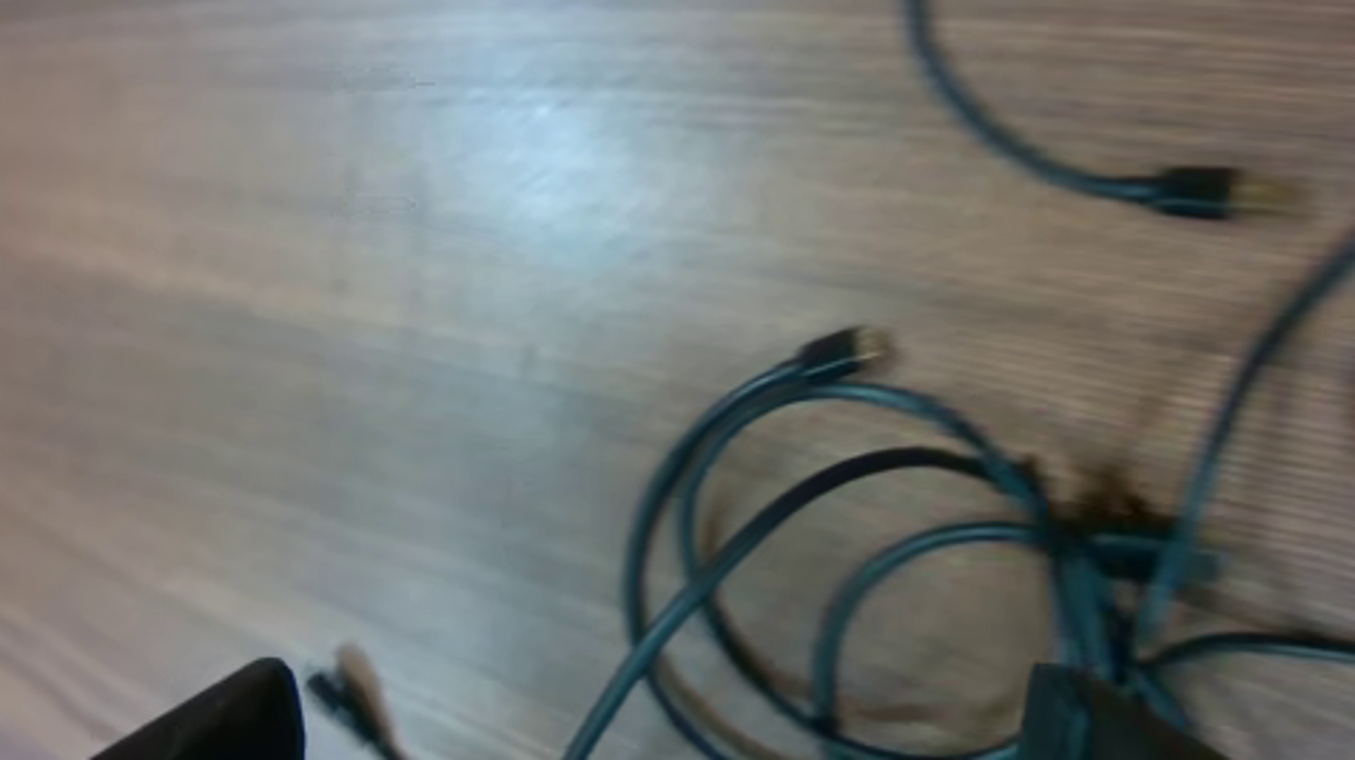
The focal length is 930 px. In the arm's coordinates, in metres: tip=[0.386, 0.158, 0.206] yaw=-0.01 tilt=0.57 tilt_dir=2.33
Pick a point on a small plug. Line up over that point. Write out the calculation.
Small plug: pixel (849, 348)
Spot straight below the gripper: (951, 464)
Offset right in the image: about -0.033 m
Offset up in the image: about 0.036 m
Image right, in the arm's axes = (cos(yaw), sin(yaw)) = (cos(-0.01), sin(-0.01)) = (1.000, -0.010)
Image up, in the arm's axes = (-sin(yaw), cos(yaw)) = (0.010, 1.000)
Move = offset right * image right + offset up * image up = -0.033 * (1.000, -0.010) + 0.036 * (0.010, 1.000) = (-0.033, 0.036) m
New position = tip + move = (0.386, 0.158) + (-0.033, 0.036) = (0.353, 0.194) m
Distance to move = sqrt((-0.033)^2 + 0.036^2) = 0.049 m
Lined up before moving (within 0.02 m)? 0.049 >= 0.02, so no
